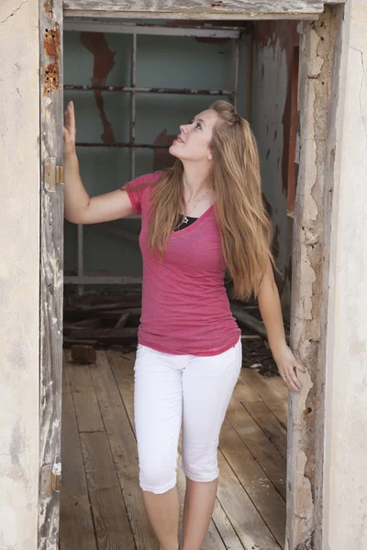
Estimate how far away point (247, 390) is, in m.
5.79
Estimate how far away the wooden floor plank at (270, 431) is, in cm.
513.7
